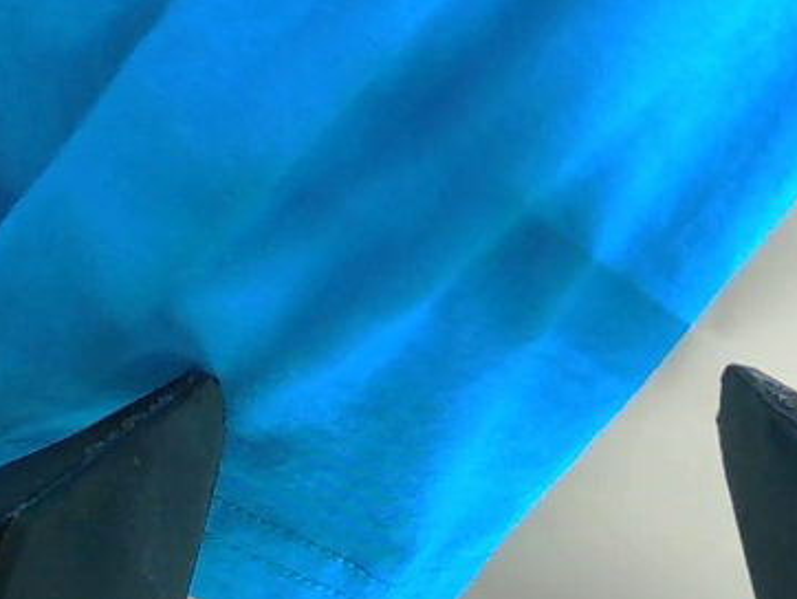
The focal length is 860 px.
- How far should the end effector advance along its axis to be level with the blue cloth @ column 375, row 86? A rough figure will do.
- About 15 mm
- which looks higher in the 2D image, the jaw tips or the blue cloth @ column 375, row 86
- The blue cloth @ column 375, row 86
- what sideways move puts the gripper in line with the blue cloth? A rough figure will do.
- 13 mm left
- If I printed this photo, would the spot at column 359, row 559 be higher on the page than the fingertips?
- No
